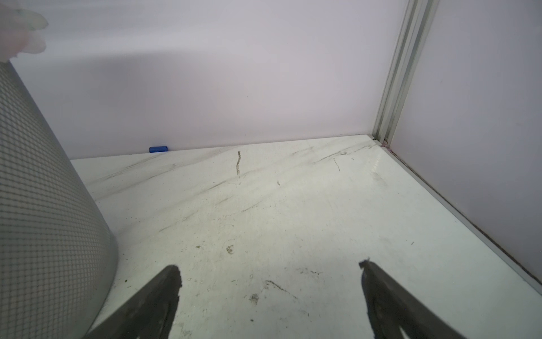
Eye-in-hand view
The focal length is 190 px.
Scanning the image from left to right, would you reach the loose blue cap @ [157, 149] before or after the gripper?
before
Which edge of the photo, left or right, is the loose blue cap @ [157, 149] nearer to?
left
